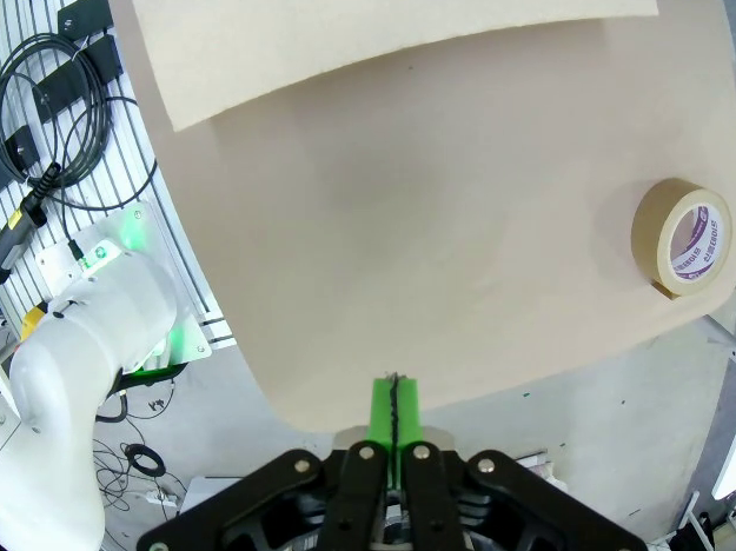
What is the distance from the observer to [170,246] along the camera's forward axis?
519 millimetres

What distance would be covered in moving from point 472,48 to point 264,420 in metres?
1.56

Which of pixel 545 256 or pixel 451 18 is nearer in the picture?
pixel 451 18

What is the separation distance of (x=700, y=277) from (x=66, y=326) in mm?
650

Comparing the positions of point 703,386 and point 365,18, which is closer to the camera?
point 365,18

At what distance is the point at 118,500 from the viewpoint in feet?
6.23

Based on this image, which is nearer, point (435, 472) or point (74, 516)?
point (435, 472)

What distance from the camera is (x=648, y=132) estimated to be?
327 mm

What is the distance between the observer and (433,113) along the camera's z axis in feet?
1.08

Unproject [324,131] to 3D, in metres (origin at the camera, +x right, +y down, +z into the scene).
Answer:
(-0.036, -0.119, 0.334)

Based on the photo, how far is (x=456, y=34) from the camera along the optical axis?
210mm

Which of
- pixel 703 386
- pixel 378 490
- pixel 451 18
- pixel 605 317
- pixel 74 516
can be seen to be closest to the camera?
pixel 378 490

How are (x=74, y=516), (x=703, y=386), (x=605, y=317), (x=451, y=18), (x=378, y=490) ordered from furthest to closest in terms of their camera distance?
1. (x=703, y=386)
2. (x=605, y=317)
3. (x=74, y=516)
4. (x=451, y=18)
5. (x=378, y=490)

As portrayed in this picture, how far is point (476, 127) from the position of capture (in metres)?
0.33

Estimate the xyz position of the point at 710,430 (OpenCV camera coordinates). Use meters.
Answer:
(1.993, 0.884, 1.739)

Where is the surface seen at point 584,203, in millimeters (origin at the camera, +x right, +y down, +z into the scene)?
(203, -69, 357)

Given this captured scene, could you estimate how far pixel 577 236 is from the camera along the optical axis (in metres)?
0.37

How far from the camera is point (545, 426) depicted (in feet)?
5.26

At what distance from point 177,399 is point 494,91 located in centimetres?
164.9

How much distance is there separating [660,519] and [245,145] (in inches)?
131.16

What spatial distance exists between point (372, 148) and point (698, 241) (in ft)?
1.13

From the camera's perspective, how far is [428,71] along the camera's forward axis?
1.033ft

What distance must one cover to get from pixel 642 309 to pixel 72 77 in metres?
0.76
